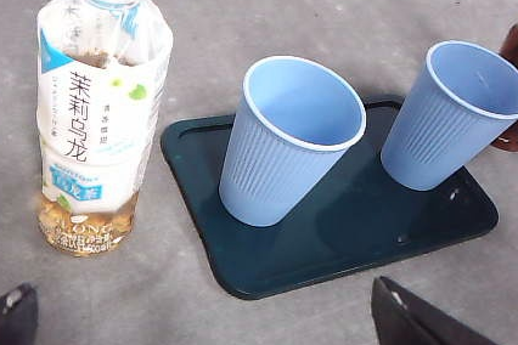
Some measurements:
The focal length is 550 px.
(1) Need the farther of the bottle at column 103, row 35 and the blue cup at column 300, row 116 from the camera. Reply in plain English.
Solution: The blue cup is more distant.
(2) I'm about to grab the blue cup at column 300, row 116. How wide is it in metres? Reply in plain English.
Solution: I'd say 0.073 meters.
(3) The blue cup at column 300, row 116, length end to end in metres? Reply in plain English.
Solution: Looks like 0.119 meters.
